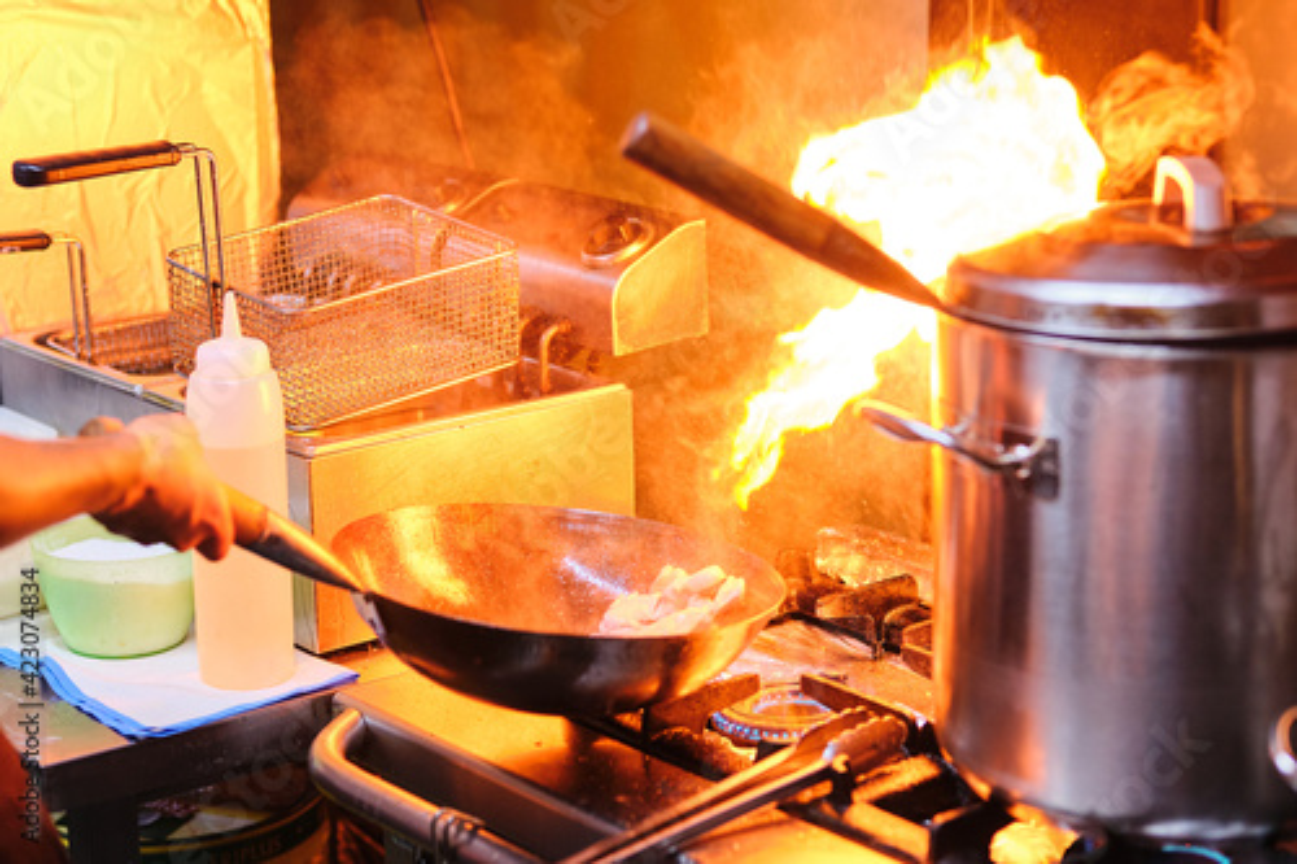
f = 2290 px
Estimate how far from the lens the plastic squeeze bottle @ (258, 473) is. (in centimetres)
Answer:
Roughly 163.2 centimetres.
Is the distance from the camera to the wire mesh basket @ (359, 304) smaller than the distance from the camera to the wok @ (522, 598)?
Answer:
No.
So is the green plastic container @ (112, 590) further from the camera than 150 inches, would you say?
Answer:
No.
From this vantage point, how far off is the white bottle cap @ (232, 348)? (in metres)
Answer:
Roughly 1.623 metres.
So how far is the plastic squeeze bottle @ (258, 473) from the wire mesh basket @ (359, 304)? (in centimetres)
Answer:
Roughly 24.2 centimetres.
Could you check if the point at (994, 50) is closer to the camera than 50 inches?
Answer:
No.
